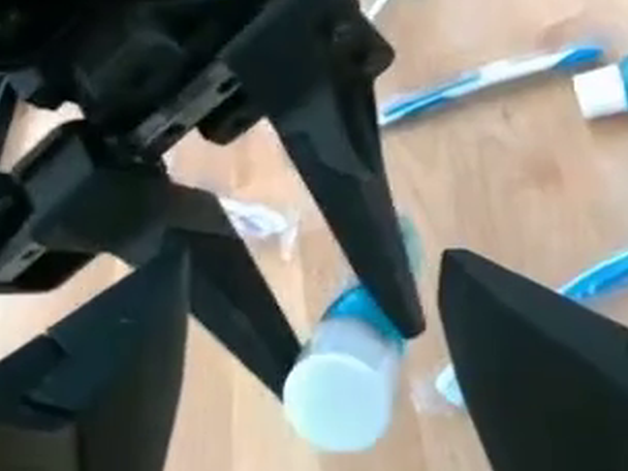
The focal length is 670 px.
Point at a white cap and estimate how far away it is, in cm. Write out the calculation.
Location: (337, 395)
Edges: (312, 442), (378, 335)
Size in pixels = sqrt((378 - 312)^2 + (442 - 335)^2) = 126 px
True size: about 2.7 cm
Distance from the camera = focal length * true size / size in pixels = 670 * 2.7 / 126 = 14.4 cm
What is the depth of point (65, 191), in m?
0.168
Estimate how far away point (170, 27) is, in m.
0.164
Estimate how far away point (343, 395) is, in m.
0.139
